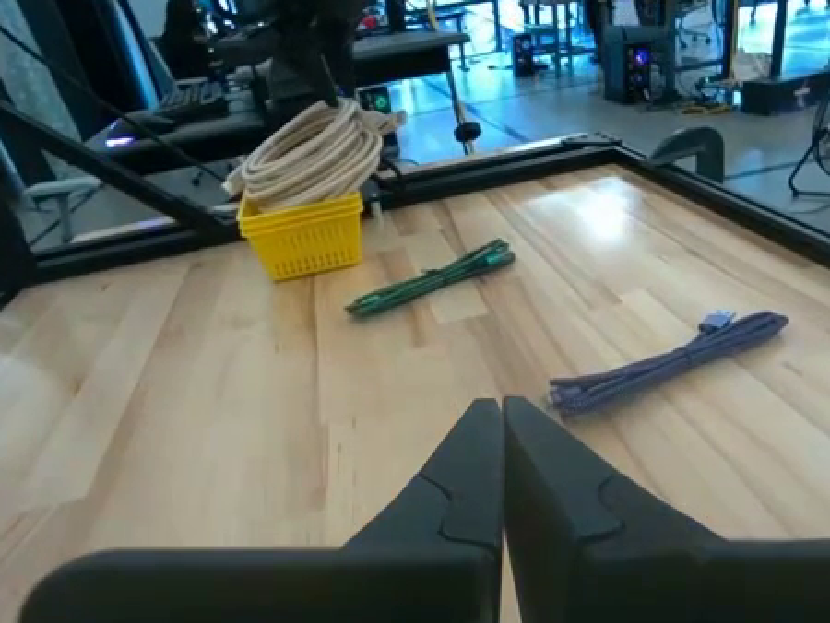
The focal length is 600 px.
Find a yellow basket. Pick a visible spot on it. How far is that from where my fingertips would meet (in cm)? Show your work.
Where the fingertips would meet: pixel (502, 424), depth ~ 10.9 cm
Yellow basket: pixel (305, 240), depth ~ 56.1 cm
Ahead = object depth - fingertip depth = 56.1 - 10.9 = 45.2 cm
Right of the fingertips ~ -14.1 cm
Down from the fingertips ~ -9.5 cm
Total distance = sqrt(ahead**2 + right**2 + down**2) = sqrt(45.2**2 + (-14.1)**2 + (-9.5)**2) = 48.3 cm
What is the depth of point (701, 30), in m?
4.670
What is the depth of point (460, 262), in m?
0.537
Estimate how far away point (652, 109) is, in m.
4.506
